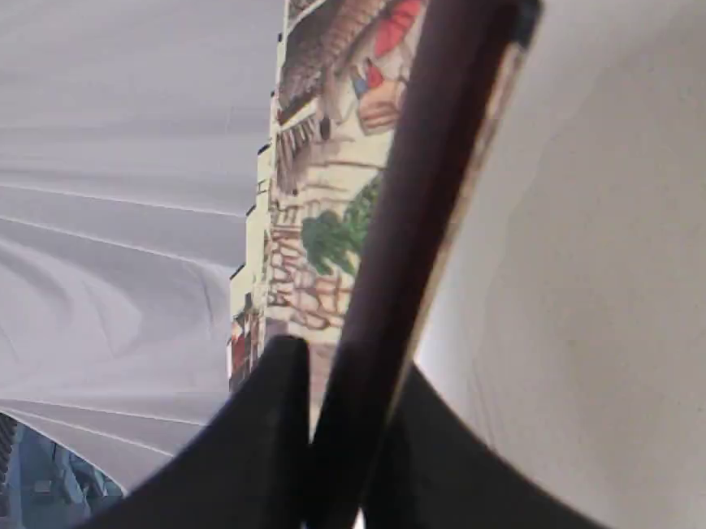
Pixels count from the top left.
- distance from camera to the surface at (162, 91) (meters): 1.3
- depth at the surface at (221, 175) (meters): 1.5
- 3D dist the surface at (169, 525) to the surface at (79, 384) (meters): 2.2
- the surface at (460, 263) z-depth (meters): 0.4
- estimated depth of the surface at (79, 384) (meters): 2.1
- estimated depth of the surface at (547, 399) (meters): 0.3
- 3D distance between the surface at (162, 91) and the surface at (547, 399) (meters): 1.2
